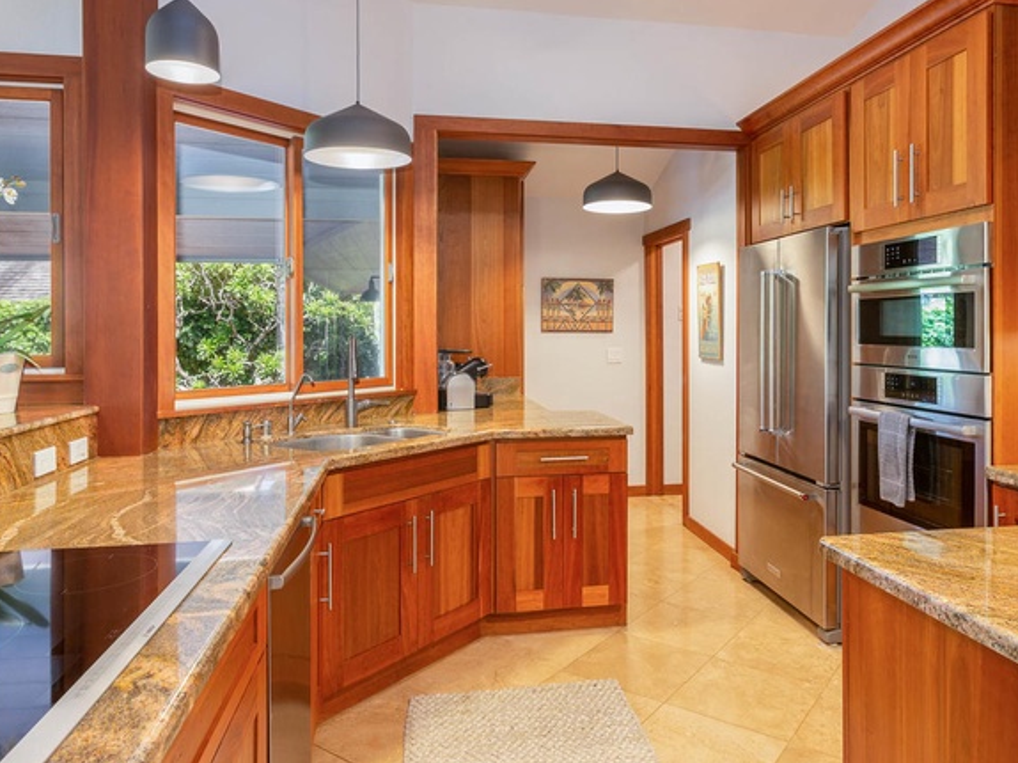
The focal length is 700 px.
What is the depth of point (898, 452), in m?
2.55
